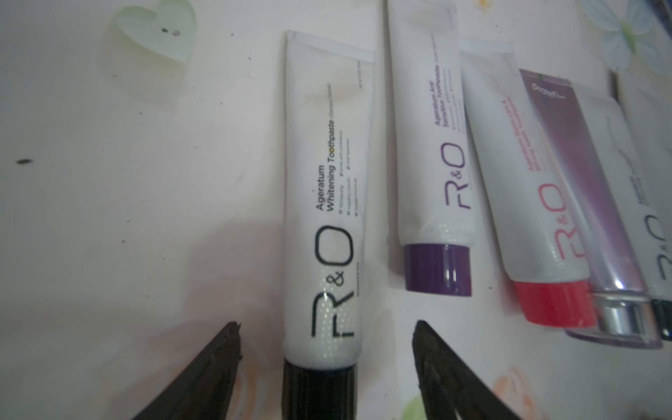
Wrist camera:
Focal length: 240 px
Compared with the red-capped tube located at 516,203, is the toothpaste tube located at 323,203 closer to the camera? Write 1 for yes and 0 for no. 1
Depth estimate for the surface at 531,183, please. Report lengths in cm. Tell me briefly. Close to 12.3 cm.
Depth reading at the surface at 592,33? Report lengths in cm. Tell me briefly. Looks like 19.7 cm.
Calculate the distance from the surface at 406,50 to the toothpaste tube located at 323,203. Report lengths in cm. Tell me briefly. 9.5 cm or so.
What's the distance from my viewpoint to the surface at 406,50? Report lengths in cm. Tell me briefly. I'd estimate 12.6 cm.
